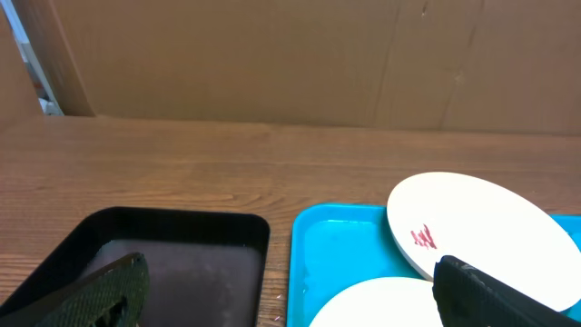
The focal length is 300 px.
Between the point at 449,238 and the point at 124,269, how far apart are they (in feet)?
1.114

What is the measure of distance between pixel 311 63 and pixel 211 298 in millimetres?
442

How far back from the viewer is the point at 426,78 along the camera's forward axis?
1.849ft

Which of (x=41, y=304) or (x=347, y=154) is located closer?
(x=41, y=304)

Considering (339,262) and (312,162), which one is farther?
(312,162)

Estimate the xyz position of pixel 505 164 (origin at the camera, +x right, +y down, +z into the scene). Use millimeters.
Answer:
(365, 1, 501)

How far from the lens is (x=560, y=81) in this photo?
55.6 cm

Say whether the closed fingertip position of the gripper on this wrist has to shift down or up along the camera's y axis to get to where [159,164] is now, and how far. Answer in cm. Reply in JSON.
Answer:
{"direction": "up", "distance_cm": 3.3}

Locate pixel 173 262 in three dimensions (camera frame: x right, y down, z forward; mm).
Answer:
(-119, 98, 296)

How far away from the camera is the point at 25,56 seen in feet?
1.917

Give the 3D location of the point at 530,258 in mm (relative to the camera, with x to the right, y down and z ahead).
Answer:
(248, 98, 303)

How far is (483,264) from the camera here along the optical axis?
30.3 centimetres

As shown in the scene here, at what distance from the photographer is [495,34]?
51.5 cm

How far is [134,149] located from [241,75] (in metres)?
0.238

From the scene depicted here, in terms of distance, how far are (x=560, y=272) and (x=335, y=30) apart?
457 millimetres

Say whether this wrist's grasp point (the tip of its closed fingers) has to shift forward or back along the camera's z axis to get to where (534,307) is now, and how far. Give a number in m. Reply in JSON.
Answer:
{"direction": "back", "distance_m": 0.034}

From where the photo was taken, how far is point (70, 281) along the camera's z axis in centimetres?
27.0

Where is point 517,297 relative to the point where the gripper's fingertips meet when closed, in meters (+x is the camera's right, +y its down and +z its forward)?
(0.052, -0.004, -0.029)

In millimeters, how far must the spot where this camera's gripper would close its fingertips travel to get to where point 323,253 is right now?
229

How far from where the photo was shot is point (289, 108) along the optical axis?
2.009 feet

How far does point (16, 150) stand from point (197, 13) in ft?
1.266

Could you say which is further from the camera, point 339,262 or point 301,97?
point 301,97

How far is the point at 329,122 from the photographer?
0.624m

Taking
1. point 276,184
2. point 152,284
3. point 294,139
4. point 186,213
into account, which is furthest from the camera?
point 294,139

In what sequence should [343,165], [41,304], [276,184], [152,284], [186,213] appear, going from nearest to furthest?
[41,304], [152,284], [186,213], [276,184], [343,165]

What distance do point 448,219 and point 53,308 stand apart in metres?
0.380

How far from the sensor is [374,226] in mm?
351
